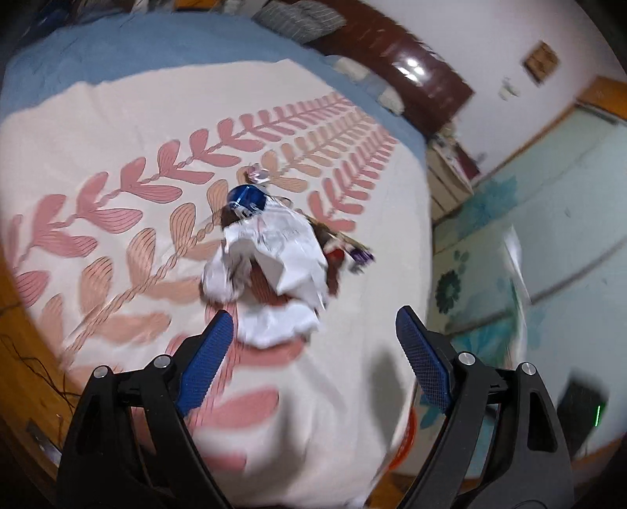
Prompt: Measure how far the bed at 345,411 and the spot at pixel 459,327 are from each other.
Response: Roughly 111.0 cm.

Prompt: What is the distance between the camera and the bed at 345,411?
Response: Roughly 20.0 cm.

Prompt: Next: the spot at pixel 191,222 or the spot at pixel 340,70, which is closer to the camera?
Response: The spot at pixel 191,222.

Prompt: how much behind the spot at pixel 371,425 is the spot at pixel 283,103
Response: Roughly 33.0 cm.

Prompt: How much distance separates the camera from the spot at pixel 459,327?
Response: Roughly 101.9 cm.

Prompt: I'm trying to tell which is farther from the camera, the spot at pixel 150,144 or the spot at pixel 146,325.
Response: The spot at pixel 150,144.

